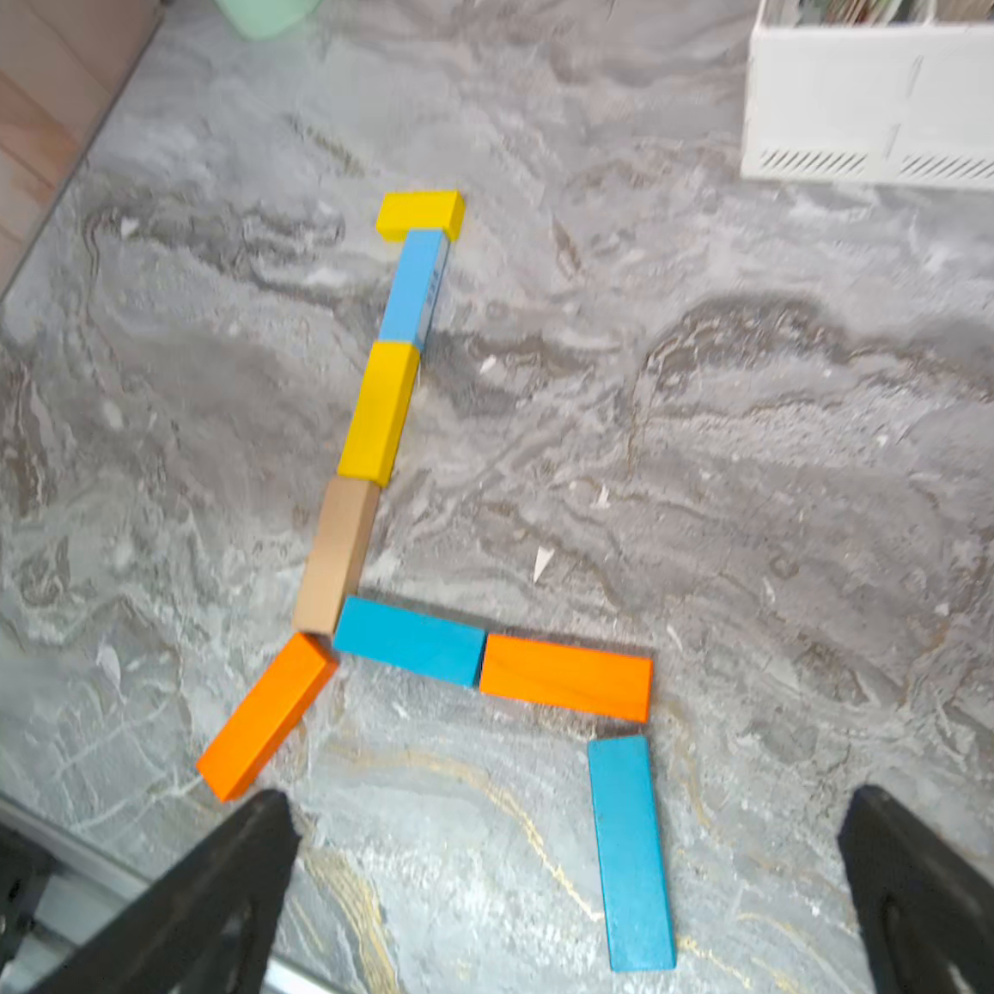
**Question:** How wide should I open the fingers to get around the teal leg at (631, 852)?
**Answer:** 3.0 centimetres

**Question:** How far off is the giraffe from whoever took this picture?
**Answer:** 35.2 centimetres

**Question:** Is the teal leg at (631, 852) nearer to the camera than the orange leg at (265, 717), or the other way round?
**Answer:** the teal leg

